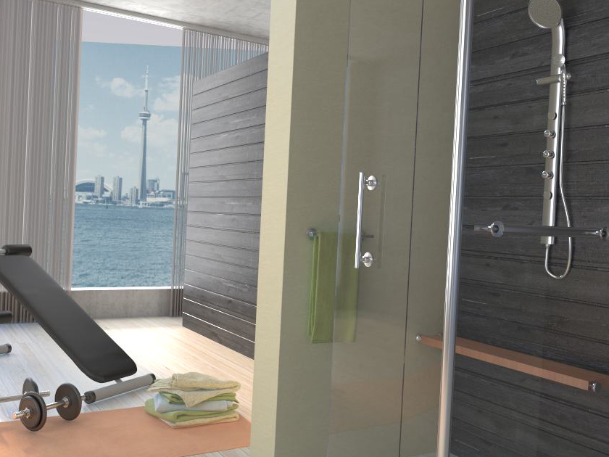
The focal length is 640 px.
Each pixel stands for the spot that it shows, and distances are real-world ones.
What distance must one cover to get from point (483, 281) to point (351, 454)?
0.73m

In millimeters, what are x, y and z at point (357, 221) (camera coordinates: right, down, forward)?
(165, -21, 1995)

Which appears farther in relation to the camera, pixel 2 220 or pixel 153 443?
pixel 2 220

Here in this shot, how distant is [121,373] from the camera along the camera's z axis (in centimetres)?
350

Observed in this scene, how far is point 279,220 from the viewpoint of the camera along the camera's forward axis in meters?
2.46

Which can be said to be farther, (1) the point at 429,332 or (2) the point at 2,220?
(2) the point at 2,220

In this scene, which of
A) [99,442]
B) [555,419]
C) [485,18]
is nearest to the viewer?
[485,18]

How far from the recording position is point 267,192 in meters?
2.55

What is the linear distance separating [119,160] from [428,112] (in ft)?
113

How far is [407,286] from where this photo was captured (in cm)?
187

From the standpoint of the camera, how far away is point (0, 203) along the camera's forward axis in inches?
206

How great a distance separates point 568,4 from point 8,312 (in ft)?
12.4

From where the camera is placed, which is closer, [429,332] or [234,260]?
[429,332]

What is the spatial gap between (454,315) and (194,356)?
3.07 m

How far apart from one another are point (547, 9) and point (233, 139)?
3250mm

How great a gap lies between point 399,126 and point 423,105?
0.11 meters

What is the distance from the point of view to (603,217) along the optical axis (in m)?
2.05

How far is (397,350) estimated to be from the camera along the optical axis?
1895 millimetres

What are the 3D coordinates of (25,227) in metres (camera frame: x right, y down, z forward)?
(-2.35, -0.01, 5.36)

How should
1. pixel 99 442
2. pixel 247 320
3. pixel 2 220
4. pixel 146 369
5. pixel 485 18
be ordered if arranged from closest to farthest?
pixel 485 18, pixel 99 442, pixel 146 369, pixel 247 320, pixel 2 220

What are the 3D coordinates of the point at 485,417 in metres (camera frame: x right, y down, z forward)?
(0.50, 0.53, 1.80)

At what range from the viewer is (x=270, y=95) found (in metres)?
2.55

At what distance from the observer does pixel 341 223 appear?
2156 millimetres
